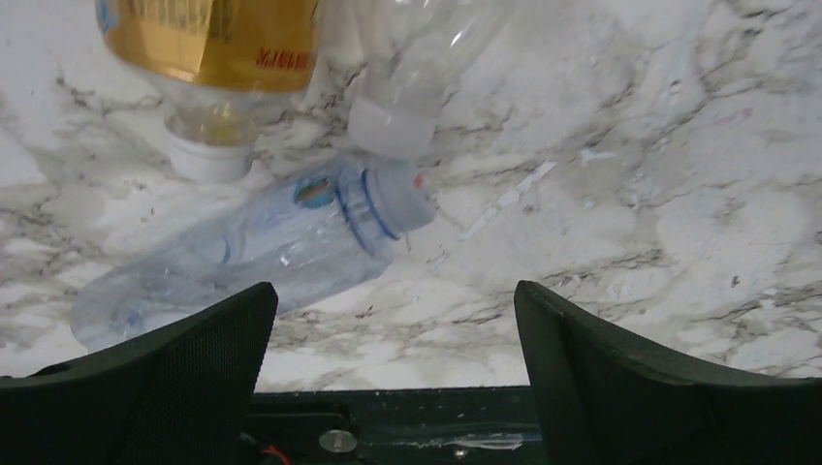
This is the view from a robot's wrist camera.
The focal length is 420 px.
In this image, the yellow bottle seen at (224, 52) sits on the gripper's left.
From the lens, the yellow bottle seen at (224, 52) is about 11.6cm away.
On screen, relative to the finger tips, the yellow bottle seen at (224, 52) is higher.
